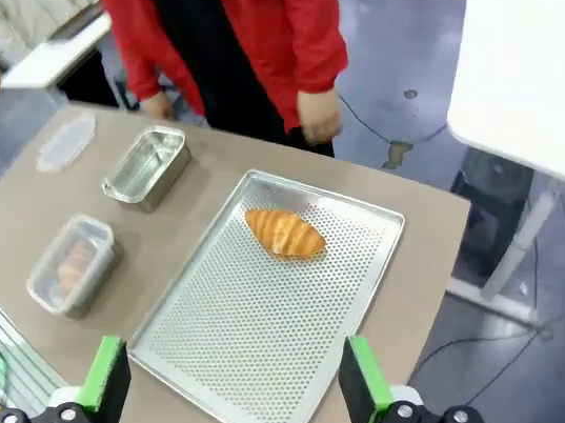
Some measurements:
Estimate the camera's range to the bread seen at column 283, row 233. 58.7 centimeters
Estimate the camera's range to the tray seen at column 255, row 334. 55.9 centimeters
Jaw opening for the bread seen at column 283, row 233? 7.3 centimeters
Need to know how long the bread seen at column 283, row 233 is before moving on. 12.2 centimeters
